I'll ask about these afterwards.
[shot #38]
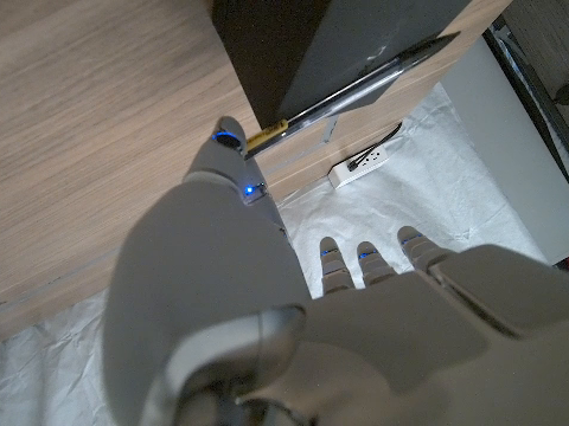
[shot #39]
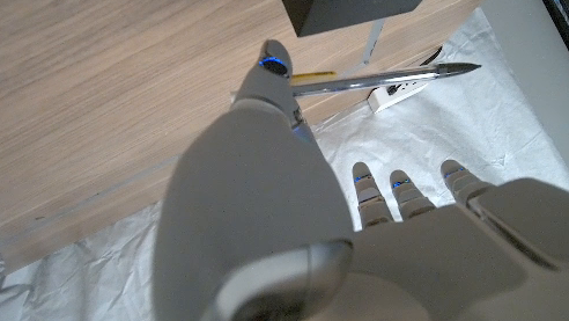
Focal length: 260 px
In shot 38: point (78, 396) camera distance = 0.64 metres
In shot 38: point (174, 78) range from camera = 0.18 metres
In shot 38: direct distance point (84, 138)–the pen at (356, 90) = 0.19 metres
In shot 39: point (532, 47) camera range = 1.29 metres
